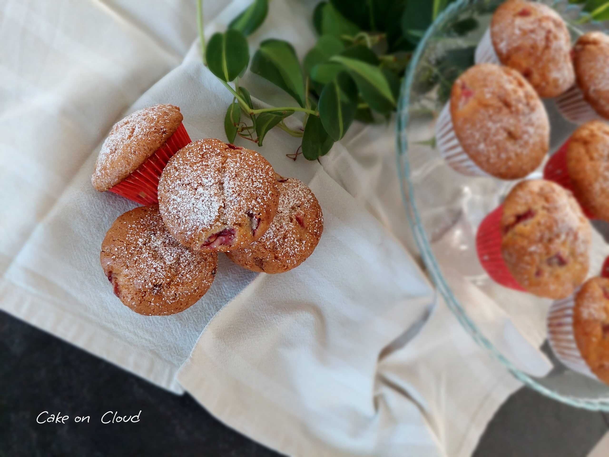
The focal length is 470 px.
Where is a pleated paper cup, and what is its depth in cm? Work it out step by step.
Position in the image: (566, 336)
Edge pixels: (555, 300), (578, 372)
Size in pixels = sqrt((578 - 555)^2 + (372 - 300)^2) = 76 px
Physical size ≈ 4.8 cm
Depth = focal length * physical size / size in pixels = 470 * 4.8 / 76 = 29.7 cm
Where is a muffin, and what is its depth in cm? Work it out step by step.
Position in the image: (218, 196)
Edge pixels: (158, 192), (277, 198)
Size in pixels = sqrt((277 - 158)^2 + (198 - 192)^2) = 119 px
Physical size ≈ 6.9 cm
Depth = focal length * physical size / size in pixels = 470 * 6.9 / 119 = 27.3 cm
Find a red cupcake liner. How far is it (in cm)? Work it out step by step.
Position in the image: (494, 250)
Edge pixels: (486, 216), (505, 286)
Size in pixels = sqrt((505 - 486)^2 + (286 - 216)^2) = 73 px
Physical size ≈ 4.8 cm
Depth = focal length * physical size / size in pixels = 470 * 4.8 / 73 = 30.9 cm
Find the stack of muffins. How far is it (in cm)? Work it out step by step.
Position in the image: (193, 212)
Edge pixels: (93, 185), (320, 236)
Size in pixels = sqrt((320 - 93)^2 + (236 - 185)^2) = 233 px
Physical size ≈ 14.1 cm
Depth = focal length * physical size / size in pixels = 470 * 14.1 / 233 = 28.4 cm
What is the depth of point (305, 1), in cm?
37.2
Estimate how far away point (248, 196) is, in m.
0.27
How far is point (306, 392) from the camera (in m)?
0.39
